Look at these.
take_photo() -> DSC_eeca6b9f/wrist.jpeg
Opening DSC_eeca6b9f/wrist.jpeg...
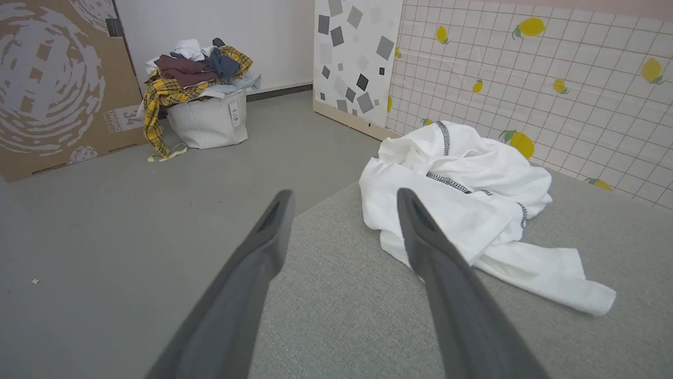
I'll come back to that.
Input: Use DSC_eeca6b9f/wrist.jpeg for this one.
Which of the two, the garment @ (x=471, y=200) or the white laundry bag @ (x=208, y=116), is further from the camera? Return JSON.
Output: {"result": "white laundry bag"}
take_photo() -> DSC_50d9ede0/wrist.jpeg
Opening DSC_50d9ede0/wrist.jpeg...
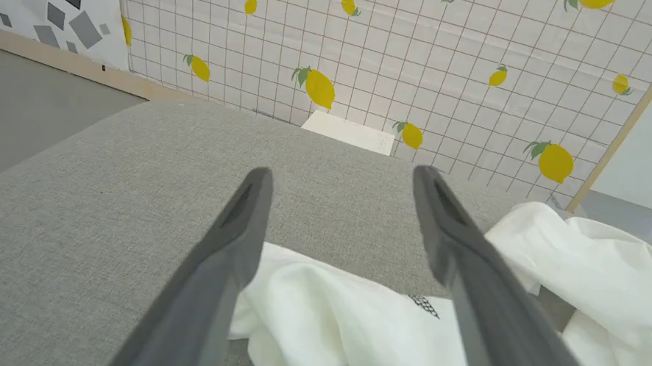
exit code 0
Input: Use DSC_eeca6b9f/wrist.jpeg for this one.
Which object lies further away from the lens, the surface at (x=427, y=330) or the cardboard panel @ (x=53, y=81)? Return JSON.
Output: {"result": "cardboard panel @ (x=53, y=81)"}
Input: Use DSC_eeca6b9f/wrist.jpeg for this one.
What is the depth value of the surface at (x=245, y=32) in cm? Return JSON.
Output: {"result_cm": 150}
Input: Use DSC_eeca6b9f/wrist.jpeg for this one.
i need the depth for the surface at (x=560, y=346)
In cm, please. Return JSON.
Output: {"result_cm": 20}
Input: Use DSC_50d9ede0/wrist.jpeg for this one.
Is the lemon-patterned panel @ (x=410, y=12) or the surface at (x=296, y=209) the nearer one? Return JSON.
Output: {"result": "surface at (x=296, y=209)"}
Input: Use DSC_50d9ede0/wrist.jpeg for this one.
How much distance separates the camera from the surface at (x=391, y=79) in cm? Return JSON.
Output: {"result_cm": 84}
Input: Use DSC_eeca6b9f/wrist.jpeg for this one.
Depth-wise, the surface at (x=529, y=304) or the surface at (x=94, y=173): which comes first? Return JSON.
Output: {"result": "surface at (x=529, y=304)"}
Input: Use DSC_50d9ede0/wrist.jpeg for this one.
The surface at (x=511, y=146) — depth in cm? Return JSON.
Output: {"result_cm": 85}
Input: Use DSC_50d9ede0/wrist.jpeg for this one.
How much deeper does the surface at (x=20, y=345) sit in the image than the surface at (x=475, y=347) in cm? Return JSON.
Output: {"result_cm": 11}
